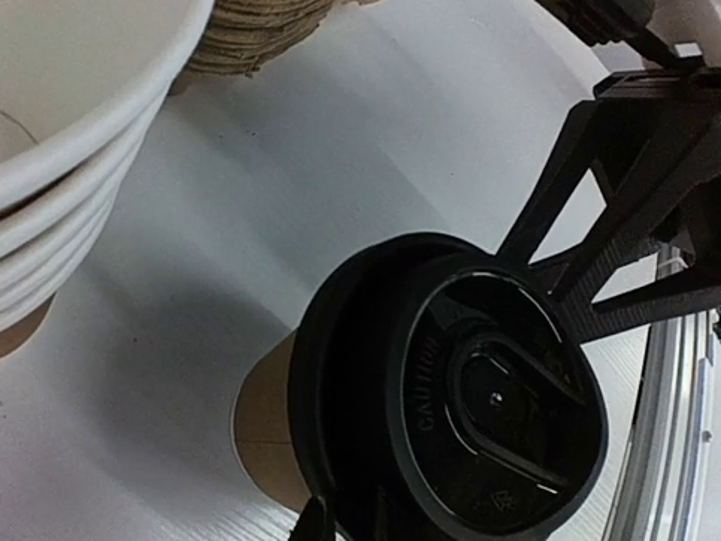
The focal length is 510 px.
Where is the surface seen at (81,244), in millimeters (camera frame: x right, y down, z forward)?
(-47, -4, 77)

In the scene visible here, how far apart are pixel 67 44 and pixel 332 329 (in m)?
0.085

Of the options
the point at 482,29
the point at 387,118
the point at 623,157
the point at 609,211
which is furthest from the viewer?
the point at 482,29

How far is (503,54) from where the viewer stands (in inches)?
15.89

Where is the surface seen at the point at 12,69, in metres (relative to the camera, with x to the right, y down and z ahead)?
(-0.087, -0.049, 0.099)

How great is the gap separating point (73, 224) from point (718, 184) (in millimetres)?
157

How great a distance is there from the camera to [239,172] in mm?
217

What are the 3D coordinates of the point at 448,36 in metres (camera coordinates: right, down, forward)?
(0.069, -0.181, 0.362)

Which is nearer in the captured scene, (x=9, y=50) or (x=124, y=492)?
(x=9, y=50)

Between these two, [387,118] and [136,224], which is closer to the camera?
[136,224]

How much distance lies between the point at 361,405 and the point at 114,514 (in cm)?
10.9

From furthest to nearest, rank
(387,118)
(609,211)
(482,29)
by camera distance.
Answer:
(482,29)
(387,118)
(609,211)

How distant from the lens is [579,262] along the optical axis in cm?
13.5

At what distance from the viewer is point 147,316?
17.4 centimetres

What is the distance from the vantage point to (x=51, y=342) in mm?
151

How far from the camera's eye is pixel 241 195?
21.4 centimetres

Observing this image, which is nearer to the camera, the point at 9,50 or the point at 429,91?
the point at 9,50

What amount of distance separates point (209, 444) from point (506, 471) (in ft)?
0.359

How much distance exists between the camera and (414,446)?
0.319ft

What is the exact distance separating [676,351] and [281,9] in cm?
41.0

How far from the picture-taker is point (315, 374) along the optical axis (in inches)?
3.95

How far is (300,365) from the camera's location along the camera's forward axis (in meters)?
0.102

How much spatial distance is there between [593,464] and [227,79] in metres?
0.222
